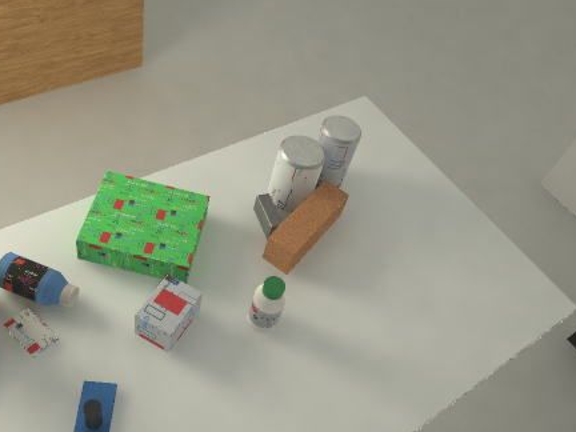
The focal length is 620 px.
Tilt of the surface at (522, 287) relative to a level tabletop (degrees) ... 0
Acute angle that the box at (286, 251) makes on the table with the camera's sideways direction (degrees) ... 56
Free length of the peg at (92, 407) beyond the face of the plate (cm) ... 4.7
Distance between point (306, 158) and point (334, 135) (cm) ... 6.5
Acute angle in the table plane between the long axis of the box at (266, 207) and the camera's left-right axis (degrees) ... 68
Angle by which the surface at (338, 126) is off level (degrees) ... 0
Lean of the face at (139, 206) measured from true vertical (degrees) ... 90
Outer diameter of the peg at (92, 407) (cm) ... 2.1
